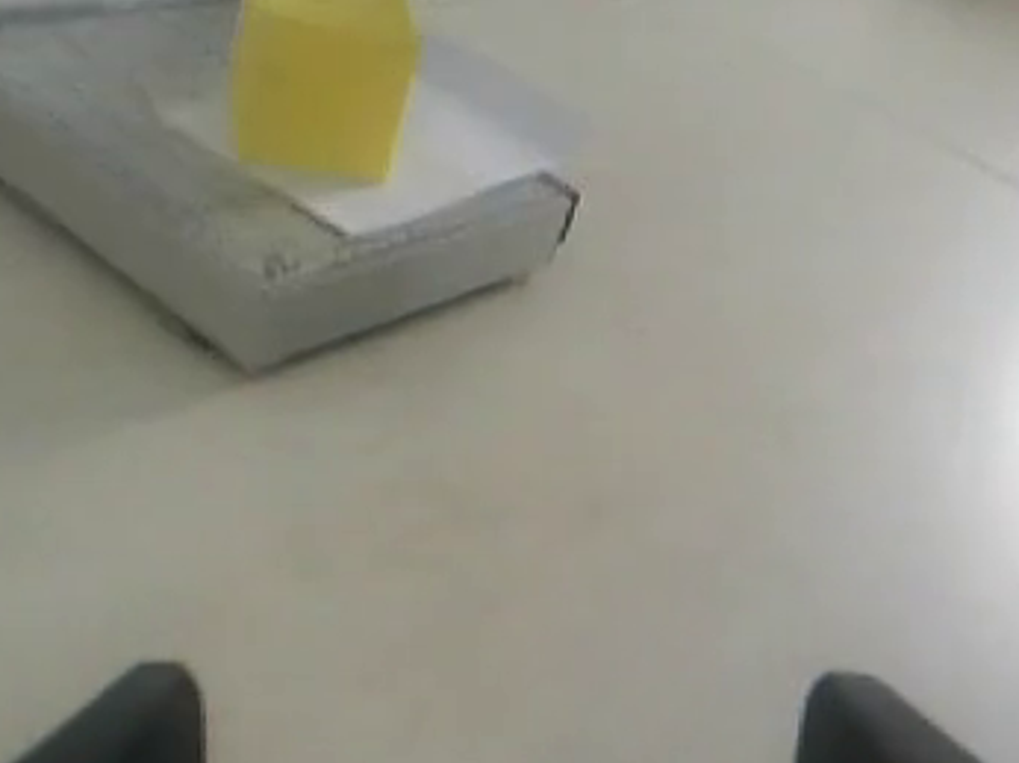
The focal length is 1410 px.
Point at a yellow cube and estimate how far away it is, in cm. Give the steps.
Position in the image: (328, 48)
Edge pixels: (233, 51), (413, 81)
Apparent size = sqrt((413 - 233)^2 + (81 - 51)^2) = 182 px
Actual size: about 6.7 cm
Depth = focal length * actual size / apparent size = 1410 * 6.7 / 182 = 51.9 cm
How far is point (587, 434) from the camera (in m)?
0.528
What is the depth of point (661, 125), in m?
0.788
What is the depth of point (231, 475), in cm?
45.6
